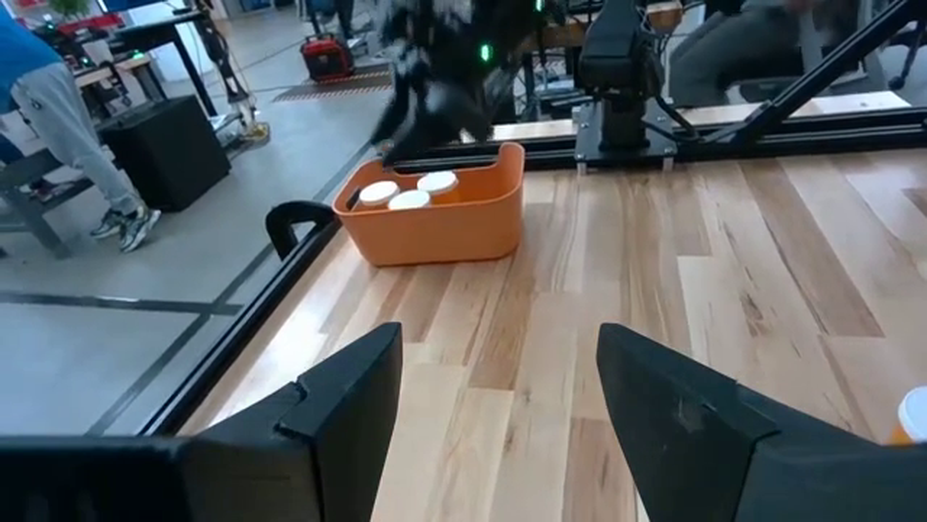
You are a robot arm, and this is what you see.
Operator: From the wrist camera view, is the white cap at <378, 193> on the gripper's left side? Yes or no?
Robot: yes
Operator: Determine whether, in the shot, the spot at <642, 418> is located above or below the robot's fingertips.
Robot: In the shot, the spot at <642, 418> is below the robot's fingertips.
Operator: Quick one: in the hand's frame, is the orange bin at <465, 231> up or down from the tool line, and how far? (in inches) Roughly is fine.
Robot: Move 3 in down.
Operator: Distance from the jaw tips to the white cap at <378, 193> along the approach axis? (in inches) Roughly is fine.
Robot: The white cap at <378, 193>: 17 in.
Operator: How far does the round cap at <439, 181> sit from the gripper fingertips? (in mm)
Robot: approx 439 mm
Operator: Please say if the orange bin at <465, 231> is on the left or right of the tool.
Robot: Left.
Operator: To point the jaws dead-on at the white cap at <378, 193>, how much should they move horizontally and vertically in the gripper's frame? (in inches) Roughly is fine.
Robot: The gripper should go 4 in left and 2 in down.
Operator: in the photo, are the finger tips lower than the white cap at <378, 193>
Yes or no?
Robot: Yes.
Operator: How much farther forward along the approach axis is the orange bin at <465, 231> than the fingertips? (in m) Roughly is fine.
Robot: Approximately 0.36 m.
